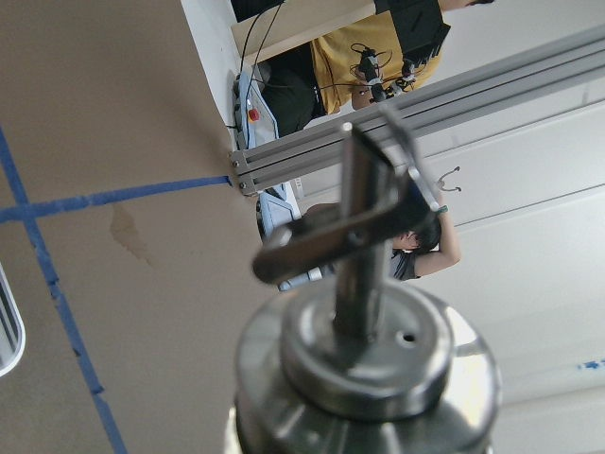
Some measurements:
> Say the depth of pixel x=100, y=403.
29.6 centimetres
> How far is pixel x=253, y=54 from where the picture was taken?
124.6 centimetres
> Quick sanity check: pixel x=50, y=115 more than 20 centimetres out from the camera? Return a boolean.
true
> Which object, pixel x=380, y=417 or pixel x=111, y=200, has more distance to the camera?
pixel x=111, y=200
> Using depth, how far is pixel x=485, y=387 from pixel x=111, y=200?
32.8 centimetres
> How much distance separates the camera from pixel x=84, y=398?
28.5 centimetres
> Estimate how far from the lens pixel x=485, y=387 is.
13.1 centimetres
